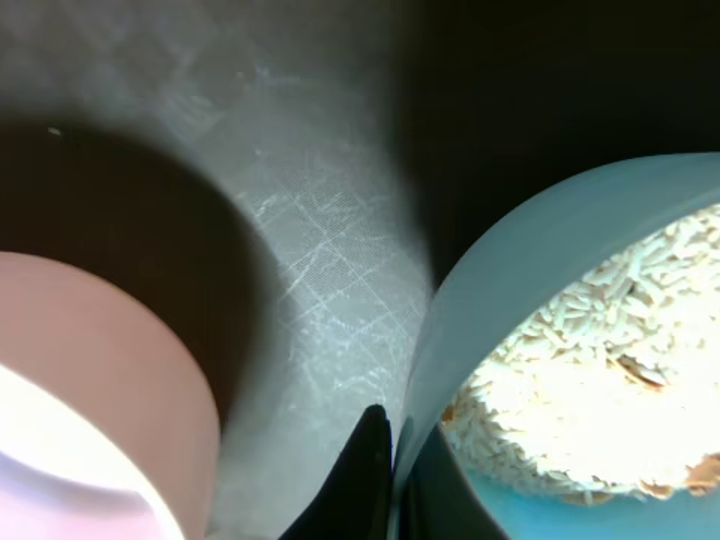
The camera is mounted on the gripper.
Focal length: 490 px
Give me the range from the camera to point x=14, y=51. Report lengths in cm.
11 cm
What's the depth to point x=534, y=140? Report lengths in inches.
4 in
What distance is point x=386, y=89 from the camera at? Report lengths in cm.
10 cm
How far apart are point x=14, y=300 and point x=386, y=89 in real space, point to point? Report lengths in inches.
4 in
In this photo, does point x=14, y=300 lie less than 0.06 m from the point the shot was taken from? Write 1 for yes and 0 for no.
0
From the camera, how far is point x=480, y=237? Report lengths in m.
0.12 m
